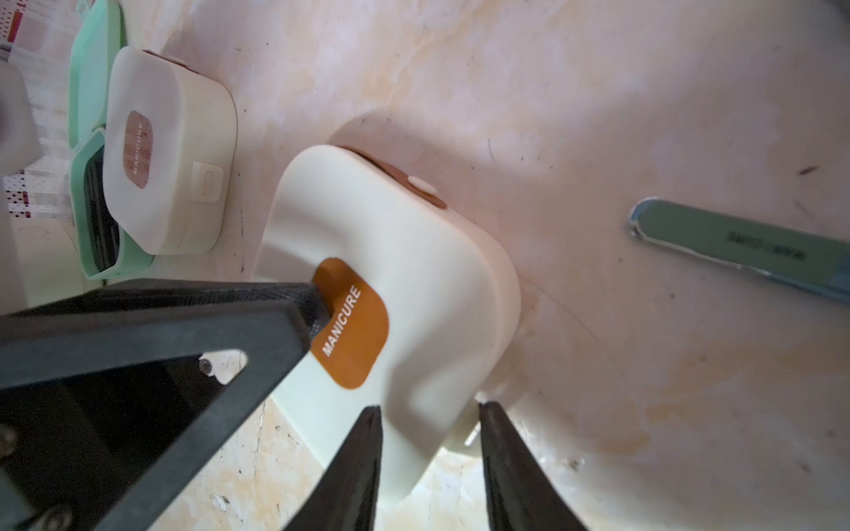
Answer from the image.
how far till the fingertips are even with the green-handled clipper
[millimeters]
The axial distance from the jaws to the green-handled clipper is 7mm.
To center the gripper on the green-handled clipper, go left or right?
The lateral correction needed for the green-handled clipper is to the right.
